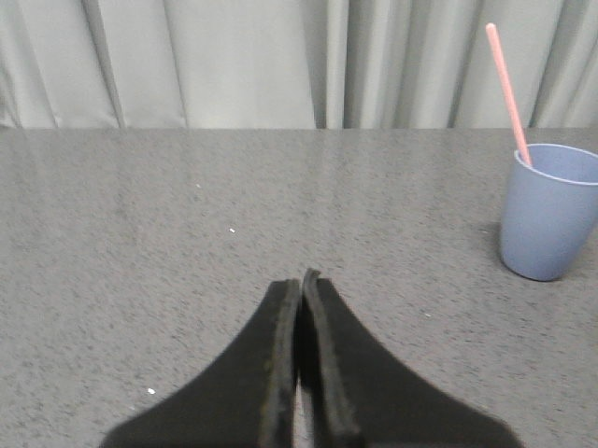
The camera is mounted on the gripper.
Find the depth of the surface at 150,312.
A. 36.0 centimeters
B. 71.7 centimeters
A. 36.0 centimeters

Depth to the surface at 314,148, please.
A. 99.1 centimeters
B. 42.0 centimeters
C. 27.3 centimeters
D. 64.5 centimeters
D. 64.5 centimeters

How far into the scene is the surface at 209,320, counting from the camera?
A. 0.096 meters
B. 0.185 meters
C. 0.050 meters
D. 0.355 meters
D. 0.355 meters

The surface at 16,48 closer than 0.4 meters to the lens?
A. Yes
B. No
B. No

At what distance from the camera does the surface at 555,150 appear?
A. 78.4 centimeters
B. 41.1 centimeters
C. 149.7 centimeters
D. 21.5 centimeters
B. 41.1 centimeters

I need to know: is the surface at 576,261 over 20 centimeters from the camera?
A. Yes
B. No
A. Yes

